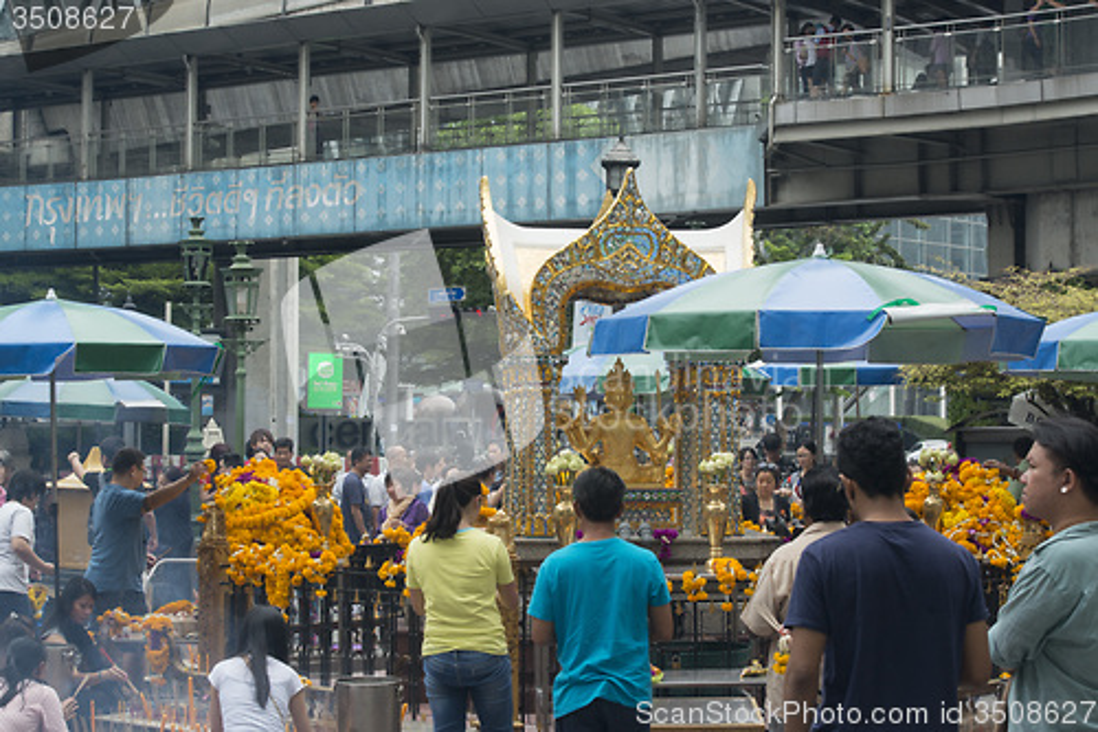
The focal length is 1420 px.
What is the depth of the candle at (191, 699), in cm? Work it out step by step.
Endpoints: (190, 675), (192, 727)
Physical size ≈ 34.0 cm
Size in the image = √((192 − 190)² + (727 − 675)²) = 52 px
Distance from the camera = focal length × physical size ÷ size in the image = 1420 × 34.0 ÷ 52 = 928.5 cm
